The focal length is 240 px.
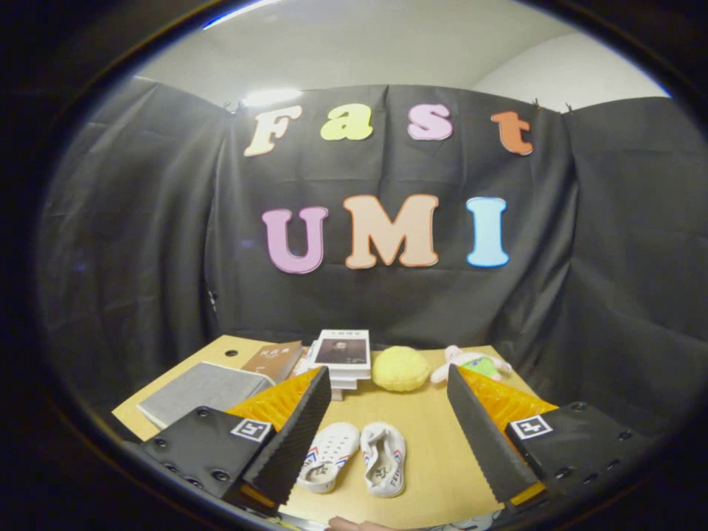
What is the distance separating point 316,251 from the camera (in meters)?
0.993

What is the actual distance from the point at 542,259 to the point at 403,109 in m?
0.992

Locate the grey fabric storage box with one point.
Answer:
(205, 391)

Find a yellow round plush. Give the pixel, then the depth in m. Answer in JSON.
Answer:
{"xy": [400, 368], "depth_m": 0.577}

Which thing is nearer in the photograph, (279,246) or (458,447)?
(458,447)

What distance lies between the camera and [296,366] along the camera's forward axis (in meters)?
0.687

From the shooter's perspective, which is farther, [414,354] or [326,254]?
[326,254]

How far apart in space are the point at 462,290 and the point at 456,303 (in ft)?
0.218

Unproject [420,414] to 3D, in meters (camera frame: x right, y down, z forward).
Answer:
(0.145, 0.420, 0.467)

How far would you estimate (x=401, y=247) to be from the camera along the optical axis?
0.928 meters

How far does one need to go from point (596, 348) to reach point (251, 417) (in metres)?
1.094

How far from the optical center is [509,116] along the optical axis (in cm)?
74.7

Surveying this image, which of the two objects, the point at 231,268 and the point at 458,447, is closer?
the point at 458,447

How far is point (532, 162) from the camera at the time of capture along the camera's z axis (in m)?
0.753

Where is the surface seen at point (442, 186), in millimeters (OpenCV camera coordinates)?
(340, -367, 866)

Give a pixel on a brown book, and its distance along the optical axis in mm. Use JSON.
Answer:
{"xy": [273, 361], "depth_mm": 664}

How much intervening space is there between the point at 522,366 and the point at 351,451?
0.928 m

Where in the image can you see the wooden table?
(434,458)

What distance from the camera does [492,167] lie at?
0.809 m

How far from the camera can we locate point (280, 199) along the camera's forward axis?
3.347ft

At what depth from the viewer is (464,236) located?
2.851ft
